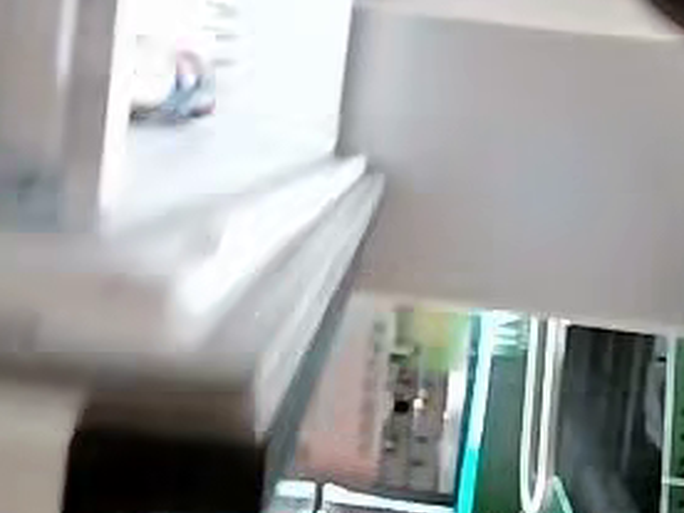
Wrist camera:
Could you estimate how far point (107, 385) is from the camera? Reply in plain English.
Answer:
About 13.8 centimeters.
Find the depth of point (236, 360). Reply in plain English.
Answer:
The depth is 14.3 centimeters.
Find the depth of point (241, 472). Reply in plain English.
Answer:
Roughly 13.8 centimeters.
